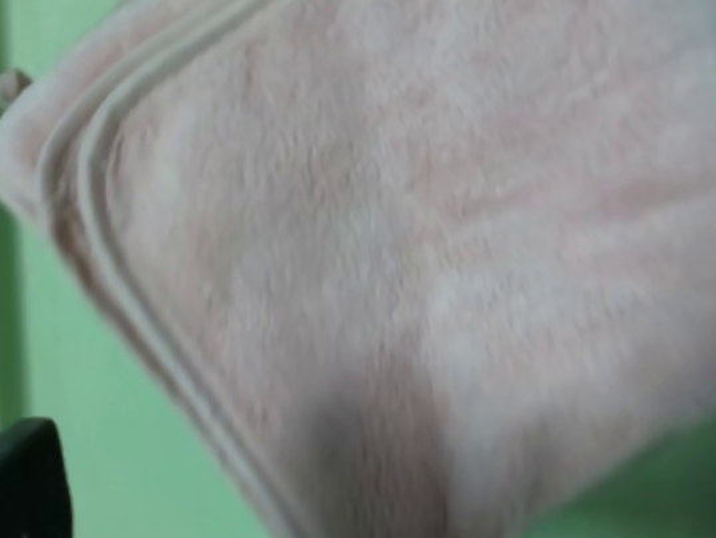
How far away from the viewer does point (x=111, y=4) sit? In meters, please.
0.25 meters
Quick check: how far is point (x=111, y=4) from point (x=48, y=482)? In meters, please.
0.19 meters
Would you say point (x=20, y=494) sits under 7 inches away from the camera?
Yep
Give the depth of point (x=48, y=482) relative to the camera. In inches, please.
4 inches
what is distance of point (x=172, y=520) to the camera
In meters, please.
0.27 meters
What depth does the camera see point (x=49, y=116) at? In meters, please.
0.25 meters
